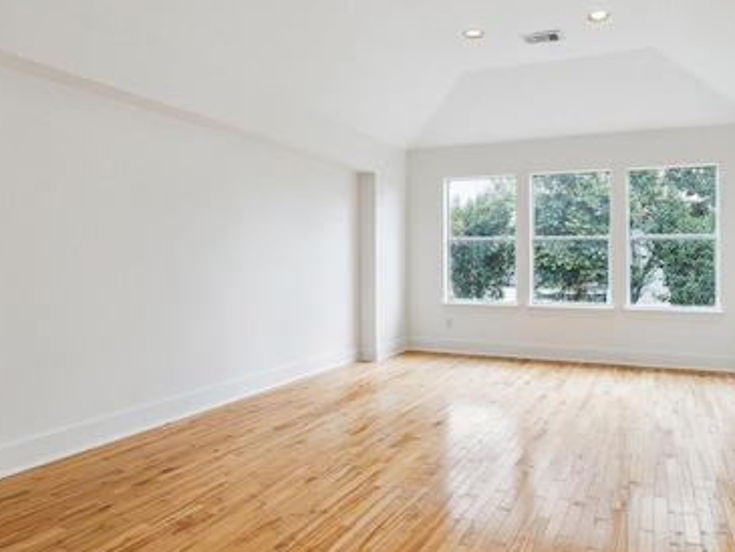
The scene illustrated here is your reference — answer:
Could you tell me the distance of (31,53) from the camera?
3.14 m

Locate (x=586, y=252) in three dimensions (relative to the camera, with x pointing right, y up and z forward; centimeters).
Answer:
(257, 26, 621)

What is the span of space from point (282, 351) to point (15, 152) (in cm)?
272

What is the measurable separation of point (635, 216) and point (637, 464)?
12.2 feet

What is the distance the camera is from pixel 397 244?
7.04 meters

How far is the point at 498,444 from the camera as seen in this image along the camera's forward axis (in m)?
3.47

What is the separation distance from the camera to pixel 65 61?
330 cm

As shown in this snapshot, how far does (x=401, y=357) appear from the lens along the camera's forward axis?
6728mm

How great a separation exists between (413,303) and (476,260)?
3.25 ft

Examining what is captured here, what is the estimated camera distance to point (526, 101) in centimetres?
594

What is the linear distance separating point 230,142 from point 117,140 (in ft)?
3.40

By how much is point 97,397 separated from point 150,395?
40 centimetres

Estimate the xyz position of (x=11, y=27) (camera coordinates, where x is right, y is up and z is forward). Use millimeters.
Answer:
(-1739, 1233, 3044)

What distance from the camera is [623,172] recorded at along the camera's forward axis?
5953mm

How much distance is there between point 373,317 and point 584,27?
3698 millimetres

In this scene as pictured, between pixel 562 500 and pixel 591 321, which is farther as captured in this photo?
pixel 591 321

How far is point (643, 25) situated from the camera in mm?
4321

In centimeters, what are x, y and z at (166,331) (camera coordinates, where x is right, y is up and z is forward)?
(-140, -40, 419)

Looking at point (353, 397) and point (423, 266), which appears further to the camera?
point (423, 266)

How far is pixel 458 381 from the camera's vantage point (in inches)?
209

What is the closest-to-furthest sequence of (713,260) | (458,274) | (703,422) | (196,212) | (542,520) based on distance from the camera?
(542,520) < (703,422) < (196,212) < (713,260) < (458,274)

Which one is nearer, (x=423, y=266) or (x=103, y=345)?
(x=103, y=345)

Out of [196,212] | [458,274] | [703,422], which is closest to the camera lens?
[703,422]
